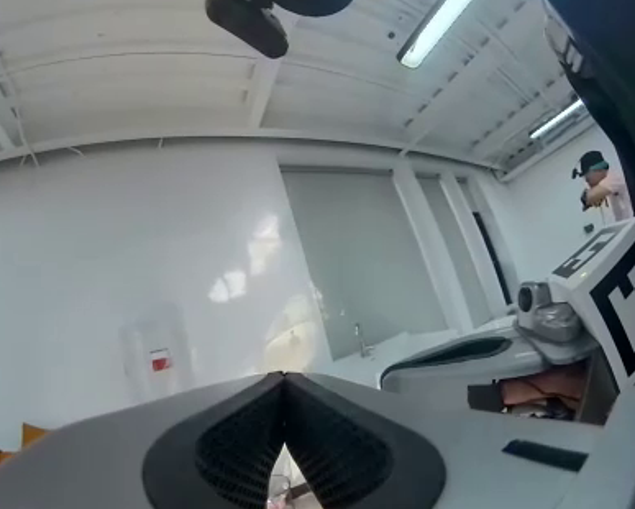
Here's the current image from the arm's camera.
depth of the point at (338,215)
(in centimetres) Answer: 254 cm from the camera.
Camera-to-point at (171,273) range? (in centimetres) Answer: Somewhere near 148 cm.
Say the depth of the point at (345,366). (in centimetres) Answer: 174 cm.
Guess how far the point at (348,212) is from the lens. (in centimetres) Answer: Its depth is about 263 cm.
Where along the depth axis is the point at (320,184), counting from the camera? (in centimetres) Answer: 259 cm, roughly.
Tell me the distance from the viewpoint to the point at (419,301). (in centimetres) Answer: 267 cm from the camera.
